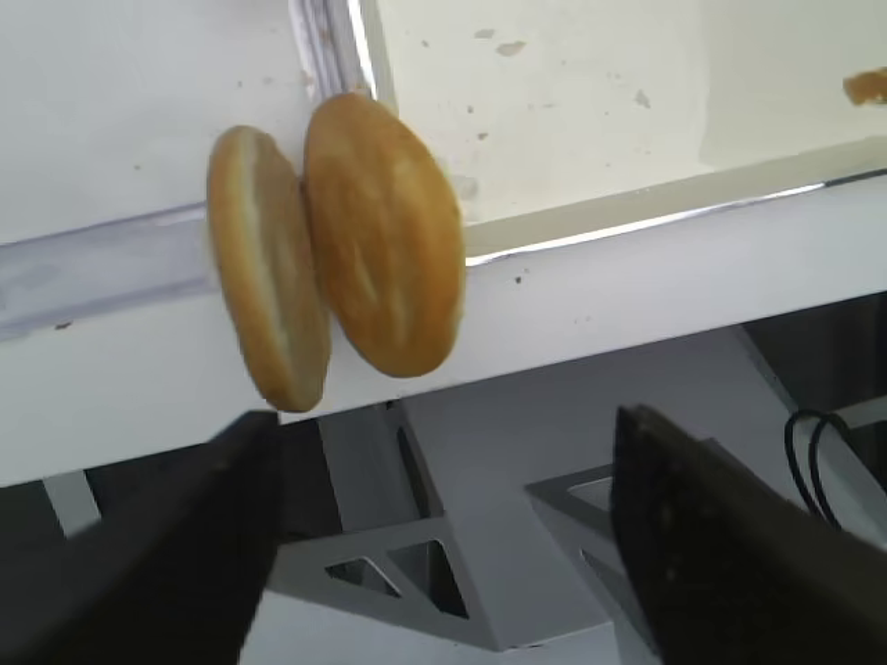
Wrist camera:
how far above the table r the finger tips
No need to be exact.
7 inches
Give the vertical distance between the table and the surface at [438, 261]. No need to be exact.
4 inches
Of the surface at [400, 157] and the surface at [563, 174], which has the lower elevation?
the surface at [563, 174]
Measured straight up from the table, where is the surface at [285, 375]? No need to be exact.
4 inches
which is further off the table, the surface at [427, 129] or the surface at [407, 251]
the surface at [407, 251]
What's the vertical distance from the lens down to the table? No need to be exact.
11 inches
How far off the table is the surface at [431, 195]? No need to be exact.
4 inches
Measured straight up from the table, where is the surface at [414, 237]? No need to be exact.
4 inches
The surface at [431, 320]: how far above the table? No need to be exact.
4 inches
